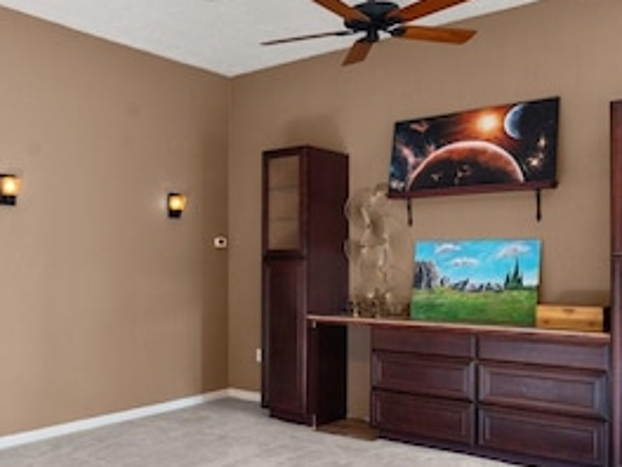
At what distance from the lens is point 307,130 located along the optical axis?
21.4ft

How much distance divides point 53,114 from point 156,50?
51.9 inches

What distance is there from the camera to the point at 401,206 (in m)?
5.97

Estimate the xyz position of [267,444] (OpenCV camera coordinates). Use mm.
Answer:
(-350, 1583, 5130)

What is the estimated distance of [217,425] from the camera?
18.5ft

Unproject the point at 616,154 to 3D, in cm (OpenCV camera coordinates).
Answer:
(181, -47, 470)

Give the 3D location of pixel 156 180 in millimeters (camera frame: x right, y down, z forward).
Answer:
(-1425, -480, 6148)

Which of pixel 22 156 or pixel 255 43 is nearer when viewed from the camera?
pixel 22 156

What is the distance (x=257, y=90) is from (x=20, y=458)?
161 inches

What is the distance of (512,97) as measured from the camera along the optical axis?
5.54 meters

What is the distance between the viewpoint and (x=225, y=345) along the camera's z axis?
6.88m

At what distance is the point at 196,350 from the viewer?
650cm

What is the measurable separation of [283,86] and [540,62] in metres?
2.28

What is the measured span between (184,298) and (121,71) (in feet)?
7.00

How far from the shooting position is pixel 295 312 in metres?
5.91

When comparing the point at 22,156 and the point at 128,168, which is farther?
the point at 128,168

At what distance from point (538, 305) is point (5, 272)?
3.82m

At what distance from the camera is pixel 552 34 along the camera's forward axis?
5408 mm

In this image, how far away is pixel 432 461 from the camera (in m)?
4.90

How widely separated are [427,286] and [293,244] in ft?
3.77
